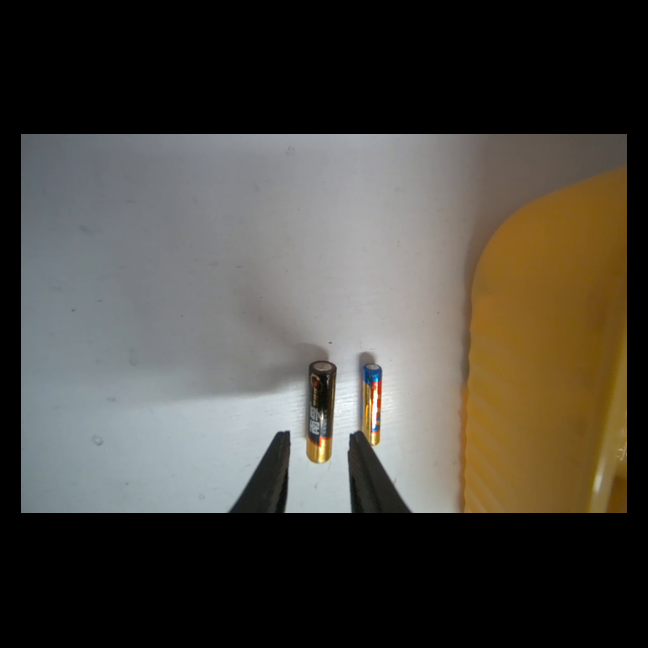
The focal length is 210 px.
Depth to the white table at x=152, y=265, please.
I'd say 0.092 meters.
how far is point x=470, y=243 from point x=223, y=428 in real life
roughly 0.157 meters
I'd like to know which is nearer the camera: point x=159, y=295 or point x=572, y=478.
Point x=572, y=478, it seems.
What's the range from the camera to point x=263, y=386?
Depth: 0.112 meters.
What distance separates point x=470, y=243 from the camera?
It's roughly 0.107 meters from the lens.
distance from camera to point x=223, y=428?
Depth: 0.114 meters.
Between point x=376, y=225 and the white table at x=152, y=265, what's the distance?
About 0.102 meters.
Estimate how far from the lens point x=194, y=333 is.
Looks like 0.101 meters.
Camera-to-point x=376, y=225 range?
The depth is 0.100 meters.
